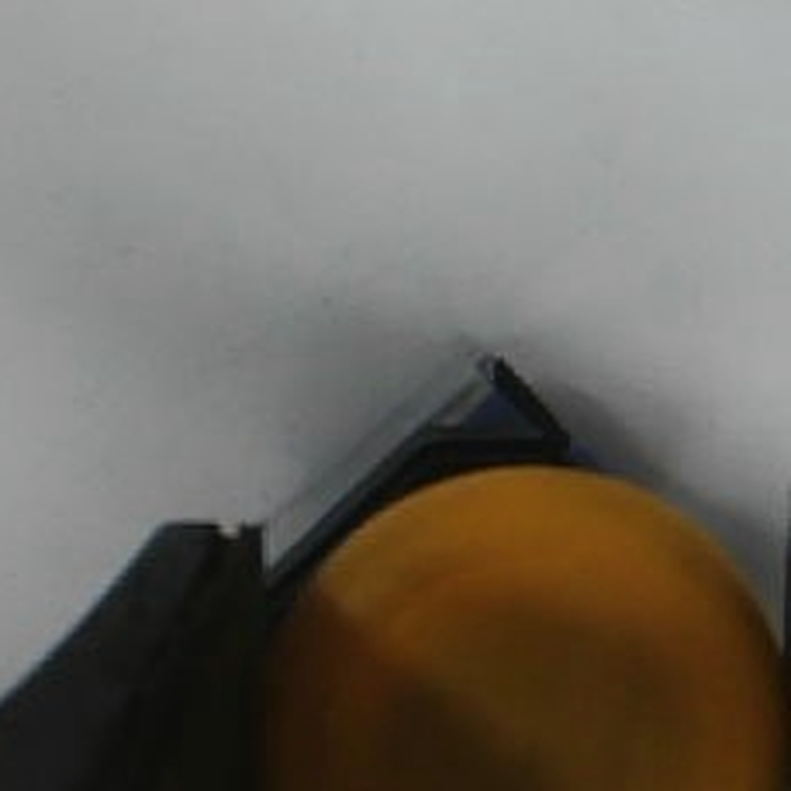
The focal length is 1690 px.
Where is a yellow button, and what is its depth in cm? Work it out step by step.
Position in the image: (526, 689)
Endpoints: (267, 742), (782, 742)
Apparent span = 782 - 267 = 515 px
Real span ≈ 3.6 cm
Distance from the camera = focal length · real span / apparent span = 1690 · 3.6 / 515 = 11.8 cm
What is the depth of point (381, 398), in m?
0.191
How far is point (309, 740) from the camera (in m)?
0.116
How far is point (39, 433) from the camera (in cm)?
18.8
